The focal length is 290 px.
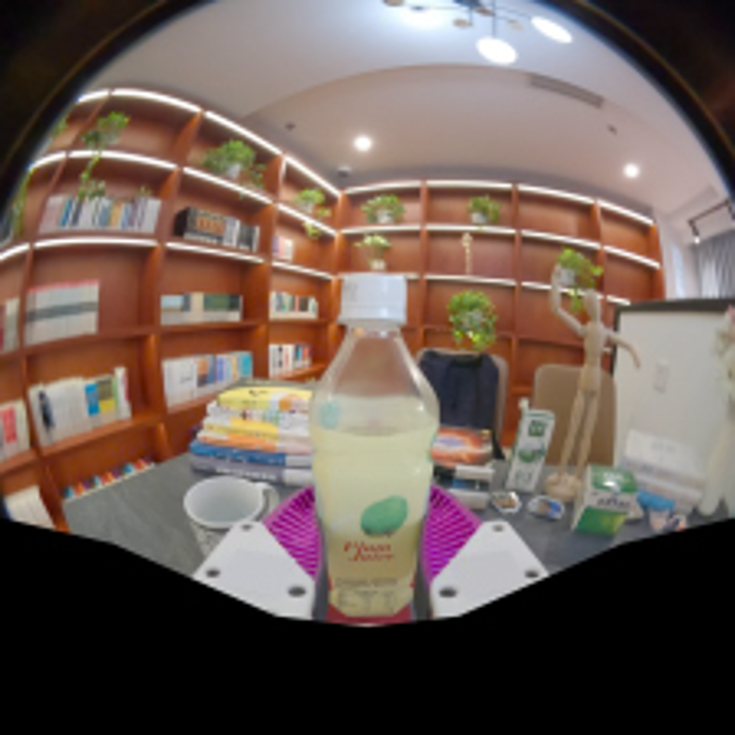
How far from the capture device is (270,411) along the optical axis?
1.536 feet

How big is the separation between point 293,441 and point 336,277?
228.6 centimetres

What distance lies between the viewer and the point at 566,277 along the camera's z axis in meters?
1.768

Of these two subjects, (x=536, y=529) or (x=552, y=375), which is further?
(x=552, y=375)

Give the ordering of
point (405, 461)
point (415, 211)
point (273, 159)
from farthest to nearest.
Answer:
point (415, 211), point (273, 159), point (405, 461)

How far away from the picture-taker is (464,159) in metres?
1.801

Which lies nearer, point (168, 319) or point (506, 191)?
point (168, 319)

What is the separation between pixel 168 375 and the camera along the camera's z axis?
123.2 centimetres

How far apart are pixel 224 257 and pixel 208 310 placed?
418 millimetres

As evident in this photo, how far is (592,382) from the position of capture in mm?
324

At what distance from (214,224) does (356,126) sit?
1.245 meters

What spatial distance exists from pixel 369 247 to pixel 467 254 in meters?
0.873

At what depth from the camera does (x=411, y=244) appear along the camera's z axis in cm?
238.7

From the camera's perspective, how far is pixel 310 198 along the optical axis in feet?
6.694

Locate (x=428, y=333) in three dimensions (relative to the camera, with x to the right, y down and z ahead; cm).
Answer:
(50.1, -28.0, 239.7)

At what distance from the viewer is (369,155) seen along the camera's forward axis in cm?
195.8

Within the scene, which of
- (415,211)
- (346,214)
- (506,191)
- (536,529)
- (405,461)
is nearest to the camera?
(405,461)

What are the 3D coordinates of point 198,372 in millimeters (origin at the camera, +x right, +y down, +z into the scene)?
(-967, 37, 1419)

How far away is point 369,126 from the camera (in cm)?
153.1

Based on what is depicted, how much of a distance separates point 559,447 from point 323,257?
253.5 cm

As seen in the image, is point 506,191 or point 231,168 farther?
point 506,191

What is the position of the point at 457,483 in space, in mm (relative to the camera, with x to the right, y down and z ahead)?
(130, 173, 382)

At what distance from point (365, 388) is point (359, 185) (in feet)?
9.054
